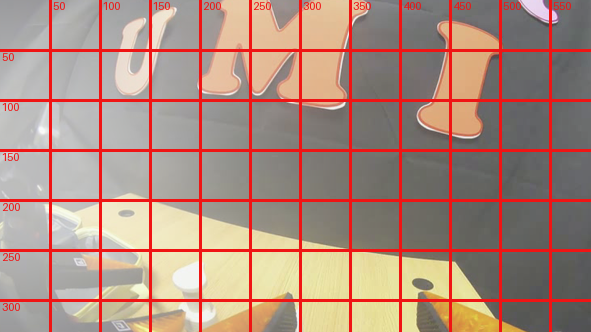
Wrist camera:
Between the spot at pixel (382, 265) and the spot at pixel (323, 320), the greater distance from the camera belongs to the spot at pixel (382, 265).
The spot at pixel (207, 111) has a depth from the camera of 57 centimeters.
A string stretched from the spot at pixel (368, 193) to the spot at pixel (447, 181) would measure 18 centimeters.
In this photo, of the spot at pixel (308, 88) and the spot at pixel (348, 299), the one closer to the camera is the spot at pixel (348, 299).
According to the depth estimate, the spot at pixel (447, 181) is 48 centimeters from the camera.
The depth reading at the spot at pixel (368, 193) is 54 centimeters.
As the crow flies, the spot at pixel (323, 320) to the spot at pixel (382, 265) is 25 centimeters.
